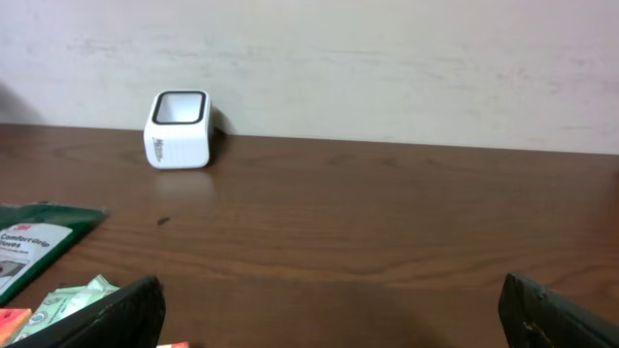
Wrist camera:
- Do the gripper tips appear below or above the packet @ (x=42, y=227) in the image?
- below
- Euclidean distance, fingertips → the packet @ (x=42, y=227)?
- 39.3 centimetres
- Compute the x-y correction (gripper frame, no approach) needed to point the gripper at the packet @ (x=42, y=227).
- left: 30.1 centimetres, then down: 11.5 centimetres
